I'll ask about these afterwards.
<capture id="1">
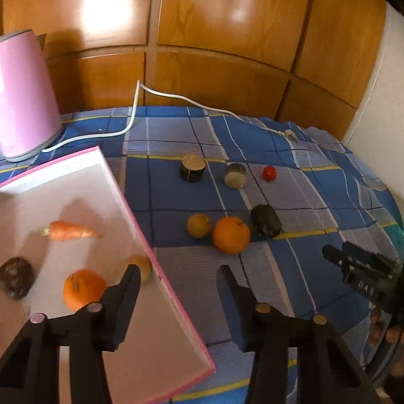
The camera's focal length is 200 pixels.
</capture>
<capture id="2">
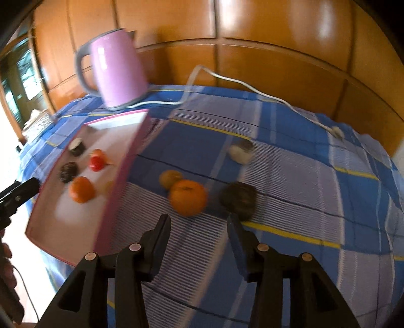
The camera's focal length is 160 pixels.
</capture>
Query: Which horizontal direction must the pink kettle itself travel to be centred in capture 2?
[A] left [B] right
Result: B
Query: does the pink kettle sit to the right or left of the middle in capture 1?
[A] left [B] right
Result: A
